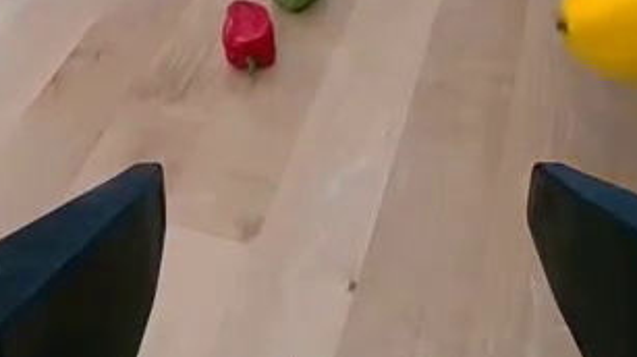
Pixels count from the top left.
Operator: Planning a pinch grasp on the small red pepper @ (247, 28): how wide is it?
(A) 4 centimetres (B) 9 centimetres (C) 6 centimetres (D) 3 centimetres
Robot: D
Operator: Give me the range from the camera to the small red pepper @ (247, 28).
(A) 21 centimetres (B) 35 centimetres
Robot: B
